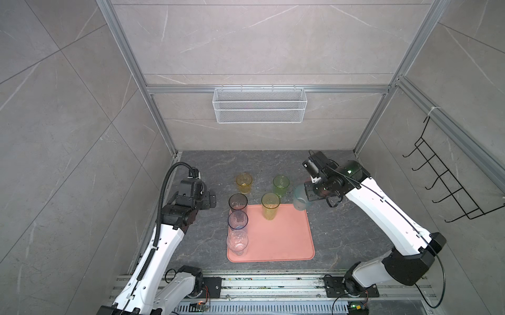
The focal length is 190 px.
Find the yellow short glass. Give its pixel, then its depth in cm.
(245, 186), 97.2 cm
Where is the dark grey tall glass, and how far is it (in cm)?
(239, 201), 81.2 cm
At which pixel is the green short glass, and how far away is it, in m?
(280, 185), 1.044 m
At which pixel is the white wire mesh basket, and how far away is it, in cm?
(228, 109), 90.3 cm
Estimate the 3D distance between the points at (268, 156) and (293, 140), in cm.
19.1
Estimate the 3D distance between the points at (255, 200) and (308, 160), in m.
0.510
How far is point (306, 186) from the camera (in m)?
0.646
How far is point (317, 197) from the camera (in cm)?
63.4
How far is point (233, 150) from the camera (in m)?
1.250
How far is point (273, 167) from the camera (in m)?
1.153
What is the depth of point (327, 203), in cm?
59.5
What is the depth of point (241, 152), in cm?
123.4
